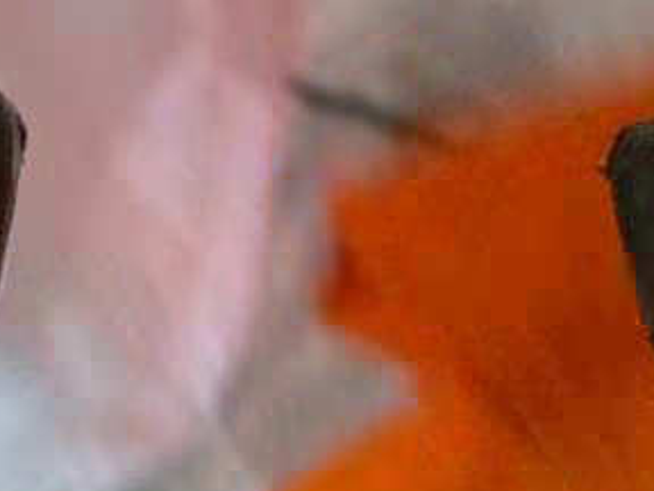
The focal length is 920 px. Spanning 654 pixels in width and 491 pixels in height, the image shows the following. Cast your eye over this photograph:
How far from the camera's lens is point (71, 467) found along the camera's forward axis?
2.265 feet

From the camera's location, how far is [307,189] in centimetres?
83.0

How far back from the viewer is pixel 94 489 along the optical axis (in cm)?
68.7

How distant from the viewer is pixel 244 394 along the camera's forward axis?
74.2 centimetres

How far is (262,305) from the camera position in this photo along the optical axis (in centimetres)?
77.7

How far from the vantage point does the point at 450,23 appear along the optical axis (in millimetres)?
934

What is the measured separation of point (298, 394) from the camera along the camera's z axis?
75.1 cm

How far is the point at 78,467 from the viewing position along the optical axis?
691mm

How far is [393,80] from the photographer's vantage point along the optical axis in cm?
89.0
